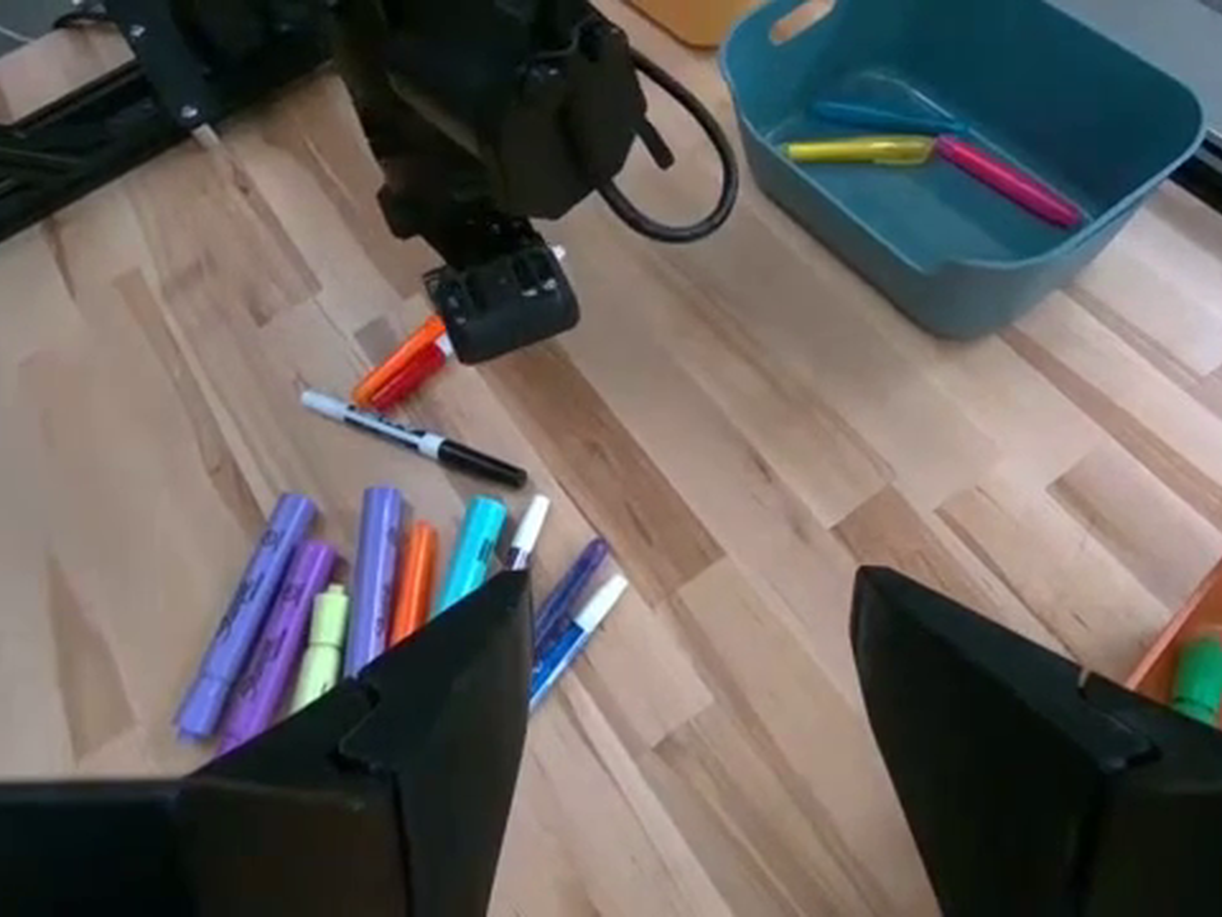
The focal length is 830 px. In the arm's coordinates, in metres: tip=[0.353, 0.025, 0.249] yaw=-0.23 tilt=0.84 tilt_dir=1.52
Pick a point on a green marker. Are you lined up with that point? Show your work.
Green marker: at (1205, 663)
Going straight down, the gripper lands at: (774, 785)
Gap right in the picture ≈ 0.172 m
Gap up in the picture ≈ 0.040 m
Picture right, in the arm's axes = (cos(yaw), sin(yaw)) = (cos(-0.23), sin(-0.23)) = (0.974, -0.228)
Picture up, in the arm's axes = (-sin(yaw), cos(yaw)) = (0.228, 0.974)
Move = gap right · picture right + gap up · picture up = 0.172 · (0.974, -0.228) + 0.040 · (0.228, 0.974) = (0.177, 0.000) m
Target = tip + move = (0.353, 0.025) + (0.177, 0.000) = (0.530, 0.025) m
Length of the move = √(0.177² + 0.000²) = 0.177 m
Lined up (within 0.02 m)? 0.177 ≥ 0.02, so no
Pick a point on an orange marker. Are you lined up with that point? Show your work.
Orange marker: at (413, 589)
Going straight down, the gripper lands at: (774, 785)
Gap right in the picture ≈ -0.158 m
Gap up in the picture ≈ 0.086 m
Picture right, in the arm's axes = (cos(yaw), sin(yaw)) = (cos(-0.23), sin(-0.23)) = (0.974, -0.228)
Picture up, in the arm's axes = (-sin(yaw), cos(yaw)) = (0.228, 0.974)
Move = gap right · picture right + gap up · picture up = -0.158 · (0.974, -0.228) + 0.086 · (0.228, 0.974) = (-0.134, 0.120) m
Target = tip + move = (0.353, 0.025) + (-0.134, 0.120) = (0.219, 0.145) m
Length of the move = √((-0.134)² + 0.120²) = 0.180 m
Lined up (within 0.02 m)? 0.180 ≥ 0.02, so no
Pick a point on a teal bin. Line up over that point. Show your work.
Teal bin: at (996, 64)
Going straight down, the gripper lands at: (774, 785)
Gap right in the picture ≈ 0.149 m
Gap up in the picture ≈ 0.354 m
Picture right, in the arm's axes = (cos(yaw), sin(yaw)) = (cos(-0.23), sin(-0.23)) = (0.974, -0.228)
Picture up, in the arm's axes = (-sin(yaw), cos(yaw)) = (0.228, 0.974)
Move = gap right · picture right + gap up · picture up = 0.149 · (0.974, -0.228) + 0.354 · (0.228, 0.974) = (0.226, 0.311) m
Target = tip + move = (0.353, 0.025) + (0.226, 0.311) = (0.579, 0.336) m
Length of the move = √(0.226² + 0.311²) = 0.384 m
Lined up already (within 0.02 m)? 0.384 ≥ 0.02, so no
